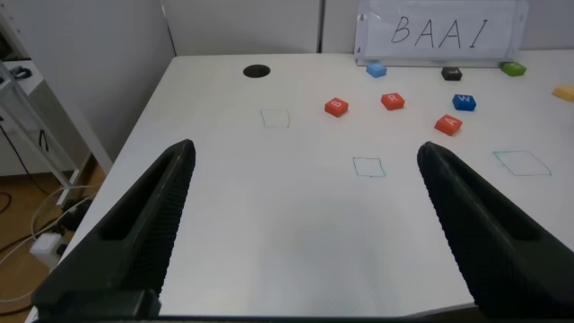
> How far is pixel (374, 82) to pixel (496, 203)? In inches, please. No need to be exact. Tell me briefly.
Measured in 3D, the distance from pixel (374, 82) to pixel (496, 203) is 21 inches.
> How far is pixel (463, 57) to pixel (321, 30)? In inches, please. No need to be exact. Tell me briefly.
Measured in 3D, the distance from pixel (463, 57) to pixel (321, 30) is 12 inches.
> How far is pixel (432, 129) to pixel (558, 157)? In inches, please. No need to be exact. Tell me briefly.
Measured in 3D, the distance from pixel (432, 129) to pixel (558, 157) is 7 inches.
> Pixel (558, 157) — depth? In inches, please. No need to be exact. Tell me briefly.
The distance from the camera to pixel (558, 157) is 17 inches.
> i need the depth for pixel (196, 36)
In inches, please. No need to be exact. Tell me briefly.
The z-distance from the camera to pixel (196, 36) is 27 inches.
